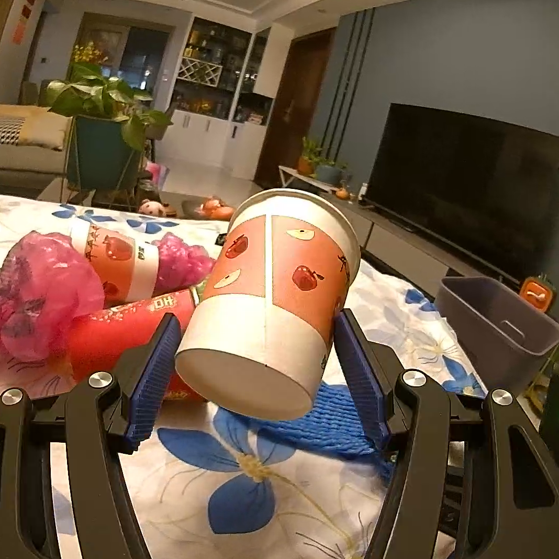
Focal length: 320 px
Q: How far should the jaws open to grab the paper cup @ (270, 293) in mm?
A: Approx. 48 millimeters.
Q: In this image, which is closer: the paper cup @ (270, 293) or the pink bag @ (42, 293)?
A: The paper cup.
